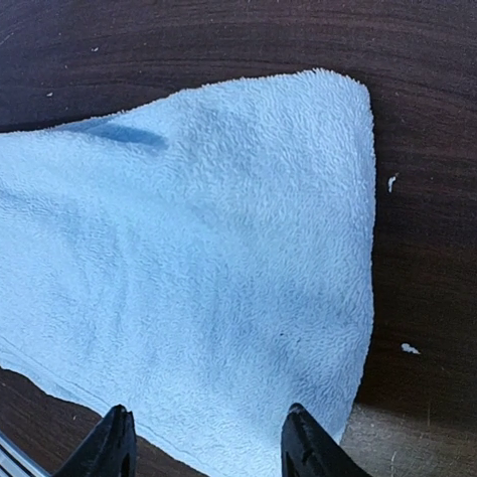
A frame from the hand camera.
I need to line up with the towel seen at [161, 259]. How far sideways, in centimeters? Return JSON. Positive means right. -> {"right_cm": -1.9}
Along the approach axis, how far is the towel ahead of the jaws, in centimeters? Return JSON. -> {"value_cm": 6.9}
